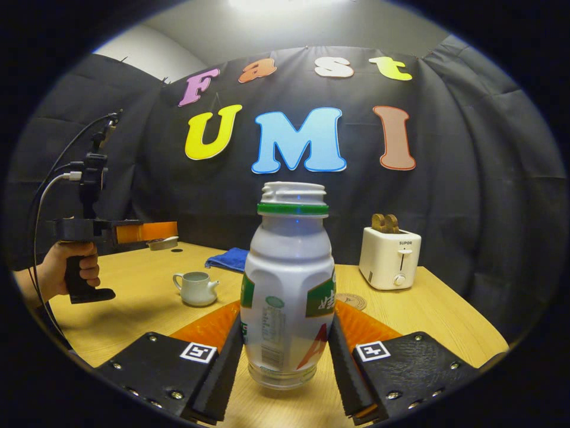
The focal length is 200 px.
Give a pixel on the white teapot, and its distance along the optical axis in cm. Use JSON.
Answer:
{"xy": [196, 288], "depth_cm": 31.9}

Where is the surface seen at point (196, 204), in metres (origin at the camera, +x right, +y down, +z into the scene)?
(-0.398, -0.049, 0.789)

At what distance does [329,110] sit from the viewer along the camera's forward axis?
0.621 m

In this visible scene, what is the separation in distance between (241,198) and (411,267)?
63.9 centimetres

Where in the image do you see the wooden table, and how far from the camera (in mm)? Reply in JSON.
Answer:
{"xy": [141, 309], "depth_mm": 257}

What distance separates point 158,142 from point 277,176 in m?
0.811

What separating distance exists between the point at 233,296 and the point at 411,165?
76.6 centimetres

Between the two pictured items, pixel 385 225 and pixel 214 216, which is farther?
pixel 214 216

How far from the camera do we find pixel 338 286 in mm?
471

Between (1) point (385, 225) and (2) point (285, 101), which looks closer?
(1) point (385, 225)

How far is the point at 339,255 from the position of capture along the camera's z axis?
25.83 inches

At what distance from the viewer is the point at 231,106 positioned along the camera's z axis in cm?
73.0

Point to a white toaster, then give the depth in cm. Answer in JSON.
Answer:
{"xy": [389, 258], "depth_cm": 40.0}

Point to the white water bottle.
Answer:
(290,279)

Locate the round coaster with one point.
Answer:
(350,300)

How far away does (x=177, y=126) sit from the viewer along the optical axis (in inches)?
32.55

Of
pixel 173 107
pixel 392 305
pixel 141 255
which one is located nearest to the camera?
pixel 392 305

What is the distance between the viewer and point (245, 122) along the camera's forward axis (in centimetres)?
70.7

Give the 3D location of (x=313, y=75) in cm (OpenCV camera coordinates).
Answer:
(12.7, -71.7, 63.7)

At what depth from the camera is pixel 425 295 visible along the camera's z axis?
35.0cm

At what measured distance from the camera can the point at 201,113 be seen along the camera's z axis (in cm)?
78.1
